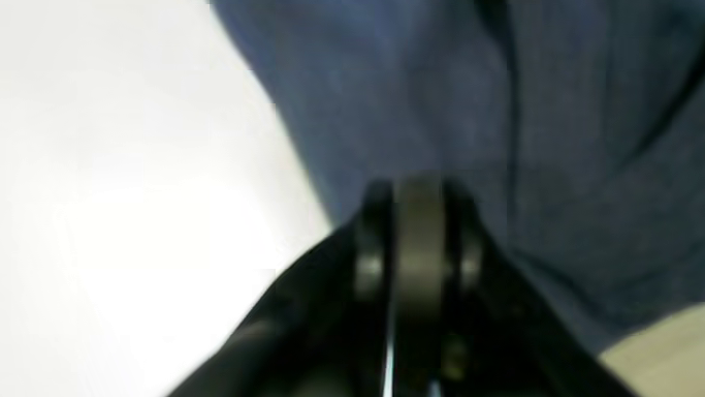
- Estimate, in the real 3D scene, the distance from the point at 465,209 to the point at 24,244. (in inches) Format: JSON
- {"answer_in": 5}
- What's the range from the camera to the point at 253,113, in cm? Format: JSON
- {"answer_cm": 16}
